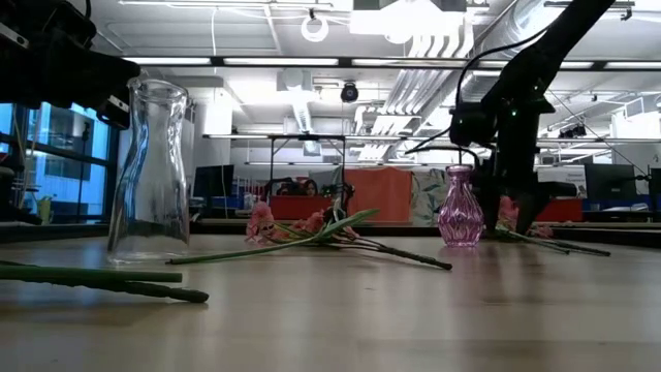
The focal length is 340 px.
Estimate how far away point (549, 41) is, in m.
0.50
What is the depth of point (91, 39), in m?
0.40
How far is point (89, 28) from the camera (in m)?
0.39
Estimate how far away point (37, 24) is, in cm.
34.1
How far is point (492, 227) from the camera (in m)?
0.53
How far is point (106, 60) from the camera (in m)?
0.34
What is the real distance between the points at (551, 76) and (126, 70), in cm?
57.9
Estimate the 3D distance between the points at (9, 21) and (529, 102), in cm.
67.1
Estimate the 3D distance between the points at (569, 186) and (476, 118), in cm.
17.1
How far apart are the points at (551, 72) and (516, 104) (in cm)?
6.8
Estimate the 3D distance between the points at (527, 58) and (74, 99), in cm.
60.3
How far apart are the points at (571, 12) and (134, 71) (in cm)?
57.9
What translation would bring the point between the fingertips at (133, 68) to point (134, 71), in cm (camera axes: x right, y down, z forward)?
0.1, 0.3, 0.0
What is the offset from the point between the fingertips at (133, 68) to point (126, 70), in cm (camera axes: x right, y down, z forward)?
-0.4, 0.4, -0.6
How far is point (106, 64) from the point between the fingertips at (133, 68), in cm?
2.4
